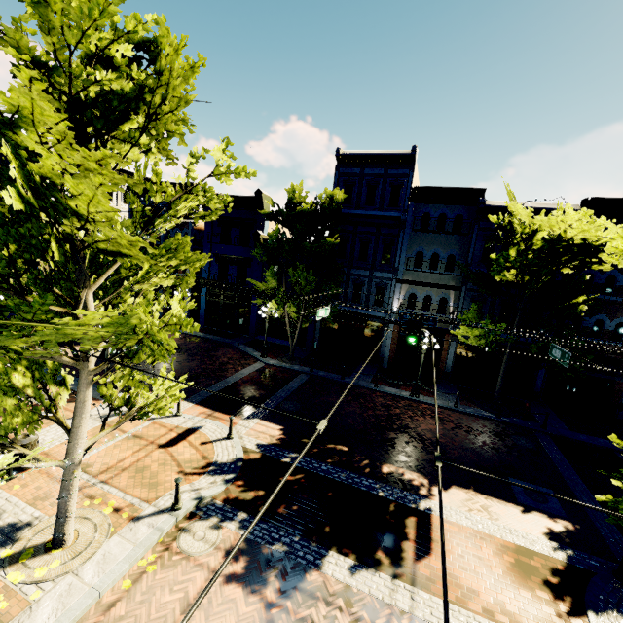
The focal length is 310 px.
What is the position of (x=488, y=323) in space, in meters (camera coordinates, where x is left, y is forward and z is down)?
(-8.42, 14.84, 0.58)

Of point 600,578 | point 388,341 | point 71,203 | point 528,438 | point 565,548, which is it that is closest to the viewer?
point 71,203

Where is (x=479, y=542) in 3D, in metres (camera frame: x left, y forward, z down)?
(-4.55, 8.44, 6.26)

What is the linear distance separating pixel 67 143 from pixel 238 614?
8449mm

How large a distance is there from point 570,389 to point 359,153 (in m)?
19.8

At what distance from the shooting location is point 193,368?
18.1 meters

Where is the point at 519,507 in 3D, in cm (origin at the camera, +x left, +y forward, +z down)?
(-664, 995, 627)

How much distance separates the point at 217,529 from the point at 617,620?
923 centimetres

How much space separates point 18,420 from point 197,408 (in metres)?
8.63

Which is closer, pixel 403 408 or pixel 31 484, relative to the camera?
pixel 31 484

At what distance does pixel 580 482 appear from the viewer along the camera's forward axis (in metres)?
11.6

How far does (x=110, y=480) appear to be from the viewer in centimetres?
894

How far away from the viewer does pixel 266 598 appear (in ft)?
21.2

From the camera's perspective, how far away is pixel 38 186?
11.5 ft

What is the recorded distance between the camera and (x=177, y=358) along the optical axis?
759 inches

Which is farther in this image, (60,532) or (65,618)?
(60,532)

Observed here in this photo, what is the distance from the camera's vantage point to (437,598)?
6871mm

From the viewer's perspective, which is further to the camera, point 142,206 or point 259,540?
point 259,540

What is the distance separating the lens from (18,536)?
6996mm

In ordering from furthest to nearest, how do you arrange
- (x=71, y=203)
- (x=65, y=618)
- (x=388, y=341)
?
(x=388, y=341) > (x=65, y=618) > (x=71, y=203)

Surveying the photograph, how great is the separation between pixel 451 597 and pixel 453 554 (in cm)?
120

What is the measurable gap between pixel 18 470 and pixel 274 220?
16.5 meters

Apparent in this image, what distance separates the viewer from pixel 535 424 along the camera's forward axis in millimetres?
15648
